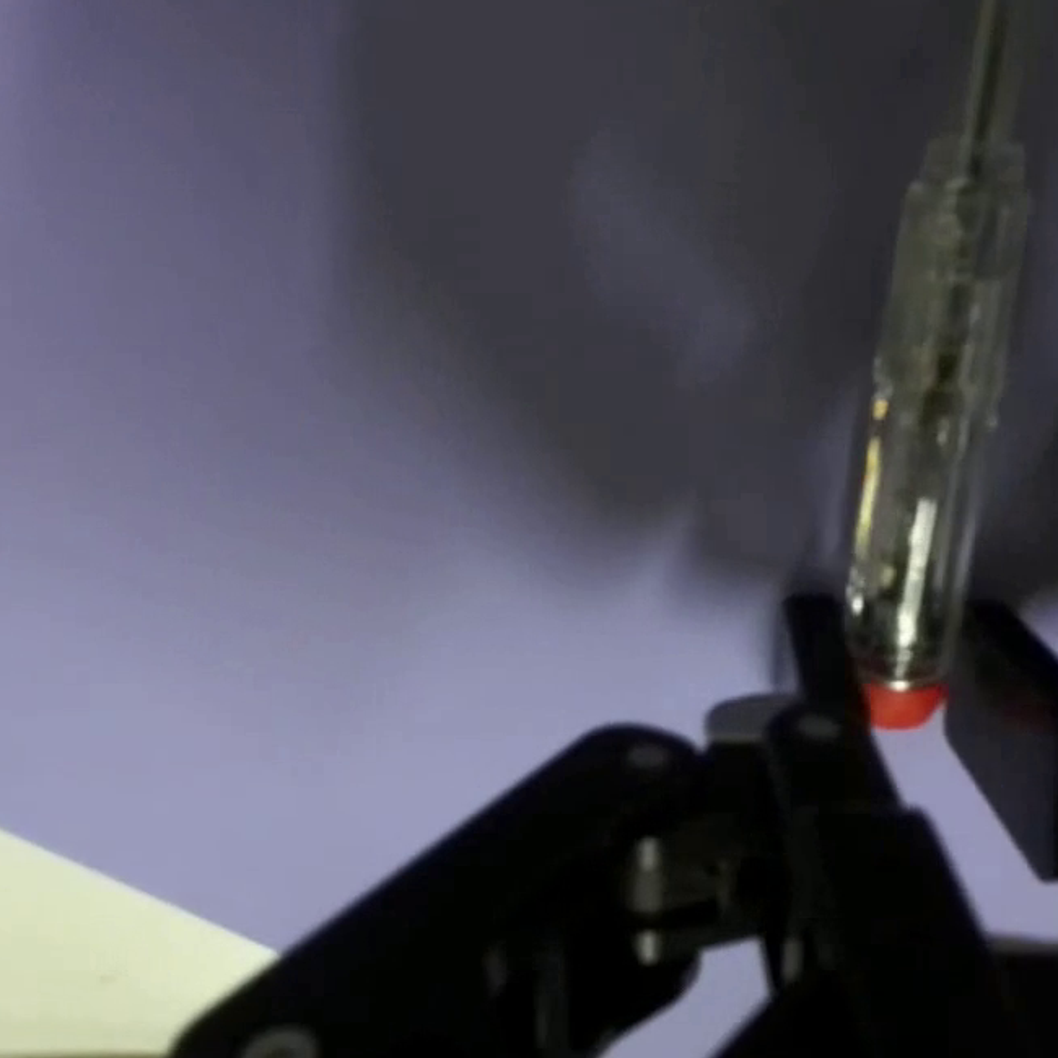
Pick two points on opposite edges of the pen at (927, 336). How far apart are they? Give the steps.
Real size ≈ 1.5 cm
Edges: (883, 329), (1007, 350)
Size in the image = sqrt((1007 - 883)^2 + (350 - 329)^2) = 126 px
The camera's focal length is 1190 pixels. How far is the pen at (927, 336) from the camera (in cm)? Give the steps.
Distance = focal length * real size / size in the image = 1190 * 1.5 / 126 = 14.2 cm
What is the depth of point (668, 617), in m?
0.176
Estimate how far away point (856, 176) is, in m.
0.141
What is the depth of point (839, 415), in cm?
15.8
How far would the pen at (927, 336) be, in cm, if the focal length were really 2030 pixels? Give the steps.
Distance = focal length * real size / size in the image = 2030 * 1.5 / 126 = 24.2 cm
